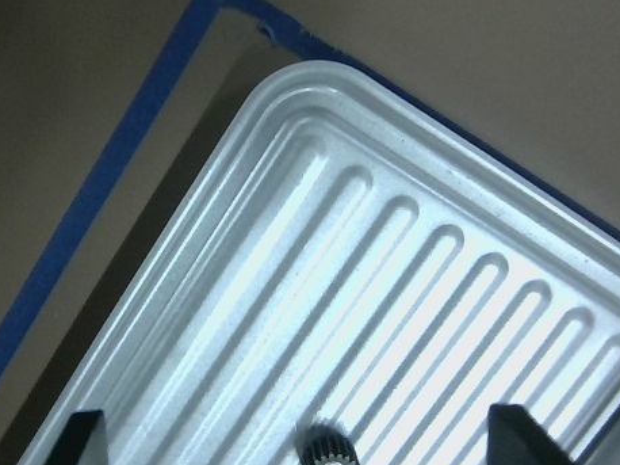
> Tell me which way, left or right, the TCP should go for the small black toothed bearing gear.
right
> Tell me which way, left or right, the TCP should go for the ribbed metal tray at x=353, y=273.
right
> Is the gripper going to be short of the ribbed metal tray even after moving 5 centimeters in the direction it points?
yes
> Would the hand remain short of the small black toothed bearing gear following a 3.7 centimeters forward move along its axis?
yes
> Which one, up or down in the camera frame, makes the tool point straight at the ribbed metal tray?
up
